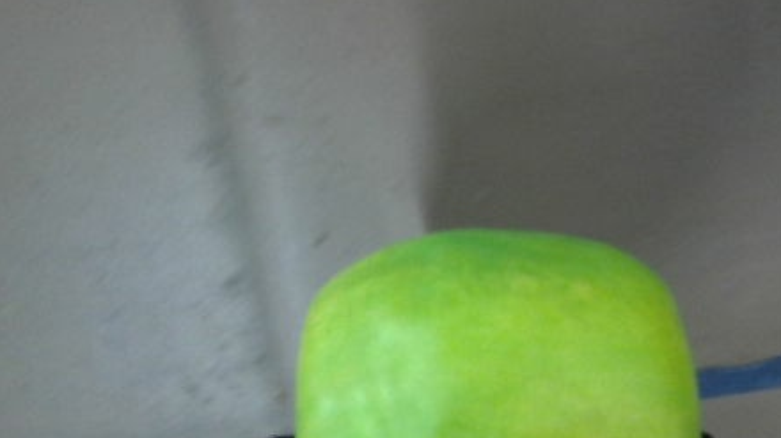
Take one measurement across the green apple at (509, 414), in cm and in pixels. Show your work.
True size ~ 6.7 cm
Edges: (297, 414), (698, 414)
Size in pixels = 698 - 297 = 401 px
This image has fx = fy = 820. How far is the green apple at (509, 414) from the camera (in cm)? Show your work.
Depth = focal length * true size / size in pixels = 820 * 6.7 / 401 = 13.7 cm
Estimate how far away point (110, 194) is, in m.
0.224
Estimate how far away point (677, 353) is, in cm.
13.8
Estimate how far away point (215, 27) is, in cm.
21.2
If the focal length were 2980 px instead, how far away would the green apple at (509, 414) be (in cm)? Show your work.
Depth = focal length * true size / size in pixels = 2980 * 6.7 / 401 = 49.8 cm
